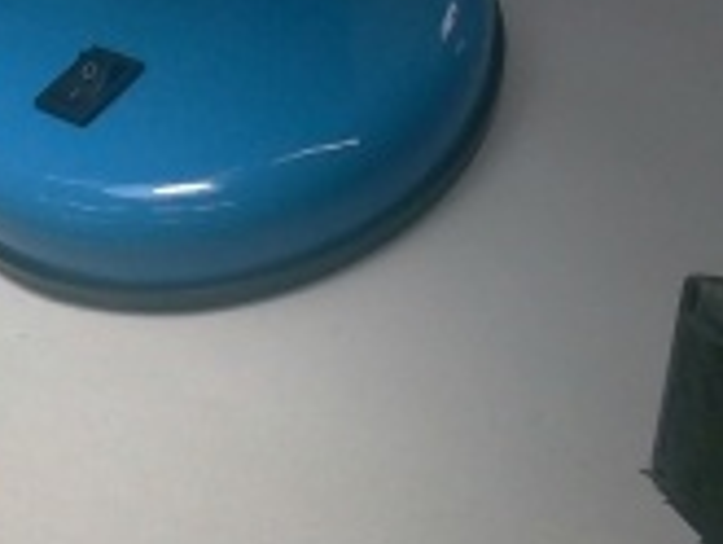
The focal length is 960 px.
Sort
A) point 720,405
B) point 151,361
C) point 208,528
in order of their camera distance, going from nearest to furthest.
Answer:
point 720,405 → point 208,528 → point 151,361

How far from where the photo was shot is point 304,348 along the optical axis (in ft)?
0.618

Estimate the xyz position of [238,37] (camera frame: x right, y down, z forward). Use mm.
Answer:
(-28, -51, 211)

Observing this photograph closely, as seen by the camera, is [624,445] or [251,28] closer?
[624,445]

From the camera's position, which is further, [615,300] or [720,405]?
[615,300]

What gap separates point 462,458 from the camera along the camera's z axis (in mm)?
172

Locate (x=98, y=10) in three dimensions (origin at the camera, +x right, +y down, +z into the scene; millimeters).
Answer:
(-62, -61, 221)

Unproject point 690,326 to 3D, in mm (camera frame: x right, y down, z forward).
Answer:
(31, 5, 95)

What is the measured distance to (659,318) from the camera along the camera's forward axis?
0.188m

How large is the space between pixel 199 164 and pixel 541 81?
0.086 meters

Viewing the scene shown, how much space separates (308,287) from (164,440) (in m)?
0.044

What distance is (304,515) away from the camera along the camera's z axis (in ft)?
0.547

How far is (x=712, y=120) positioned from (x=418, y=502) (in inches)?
4.29

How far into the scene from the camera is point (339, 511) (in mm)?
167

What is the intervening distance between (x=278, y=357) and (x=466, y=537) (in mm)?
51

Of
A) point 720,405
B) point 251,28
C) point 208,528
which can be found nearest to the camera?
point 720,405

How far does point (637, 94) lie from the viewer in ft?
0.737

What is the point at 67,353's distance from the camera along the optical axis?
19.2cm

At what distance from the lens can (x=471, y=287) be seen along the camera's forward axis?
19.5 cm

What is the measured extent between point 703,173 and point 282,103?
0.088 metres

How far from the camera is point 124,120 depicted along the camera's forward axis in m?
0.198

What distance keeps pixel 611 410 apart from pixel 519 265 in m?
0.036

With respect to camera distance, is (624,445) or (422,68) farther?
(422,68)
